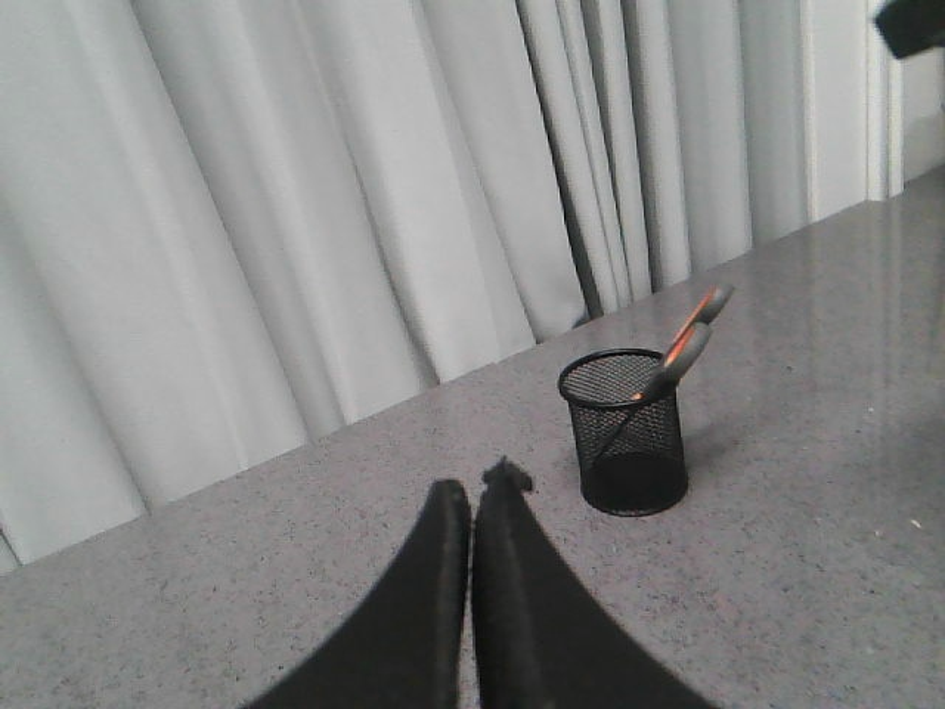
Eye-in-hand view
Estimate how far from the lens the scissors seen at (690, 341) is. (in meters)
0.485 m
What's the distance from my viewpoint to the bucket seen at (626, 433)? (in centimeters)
51.2 cm
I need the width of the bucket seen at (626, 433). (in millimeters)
74 mm
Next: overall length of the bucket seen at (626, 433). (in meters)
0.123 m
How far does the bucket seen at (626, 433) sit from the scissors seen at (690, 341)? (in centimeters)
7.9 cm
